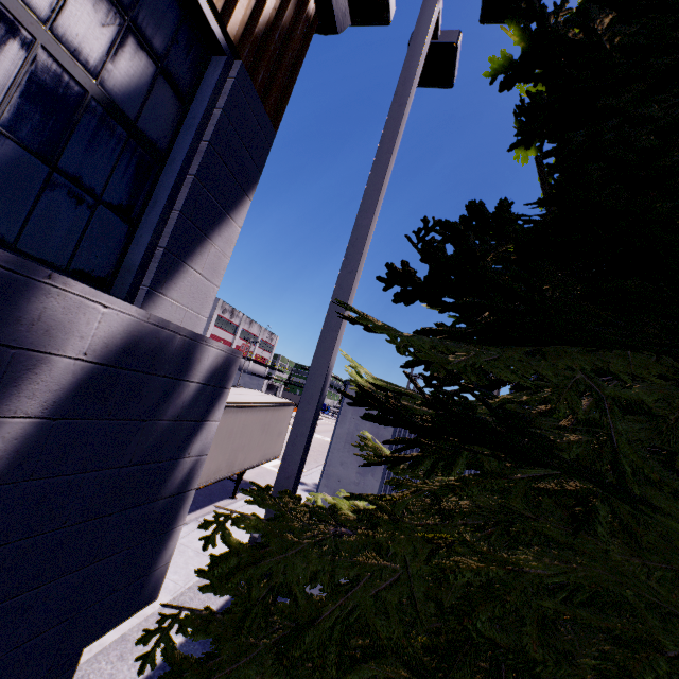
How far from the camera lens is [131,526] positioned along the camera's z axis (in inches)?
63.9

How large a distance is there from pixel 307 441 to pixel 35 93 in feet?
8.86

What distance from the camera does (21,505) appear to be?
112 cm

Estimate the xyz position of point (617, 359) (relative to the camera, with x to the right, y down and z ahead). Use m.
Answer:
(1.83, 0.13, 2.23)

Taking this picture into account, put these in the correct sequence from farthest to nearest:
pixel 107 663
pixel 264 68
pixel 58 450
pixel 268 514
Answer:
pixel 107 663 > pixel 268 514 > pixel 264 68 > pixel 58 450

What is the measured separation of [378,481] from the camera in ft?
17.4

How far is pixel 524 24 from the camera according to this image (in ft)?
8.94

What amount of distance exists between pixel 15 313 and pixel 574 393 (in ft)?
7.86

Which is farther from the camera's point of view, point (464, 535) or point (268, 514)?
point (268, 514)

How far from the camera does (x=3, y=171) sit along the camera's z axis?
45.1 inches

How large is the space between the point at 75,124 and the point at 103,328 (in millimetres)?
807

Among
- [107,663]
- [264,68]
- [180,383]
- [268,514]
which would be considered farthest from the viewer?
[107,663]

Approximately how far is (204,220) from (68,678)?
2.48m

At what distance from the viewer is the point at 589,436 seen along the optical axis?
2174 millimetres

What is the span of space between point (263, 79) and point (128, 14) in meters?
0.84

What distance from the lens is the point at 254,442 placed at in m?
14.0

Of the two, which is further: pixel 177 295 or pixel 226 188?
pixel 226 188

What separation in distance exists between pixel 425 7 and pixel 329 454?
6.08m

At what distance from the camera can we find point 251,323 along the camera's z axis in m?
65.0

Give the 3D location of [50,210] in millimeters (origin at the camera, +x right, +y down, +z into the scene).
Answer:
(-1107, -494, 1300)

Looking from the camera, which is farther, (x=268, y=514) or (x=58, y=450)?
(x=268, y=514)

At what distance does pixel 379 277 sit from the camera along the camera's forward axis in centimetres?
242

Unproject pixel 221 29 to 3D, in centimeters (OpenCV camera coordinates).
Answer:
(-61, -159, 174)
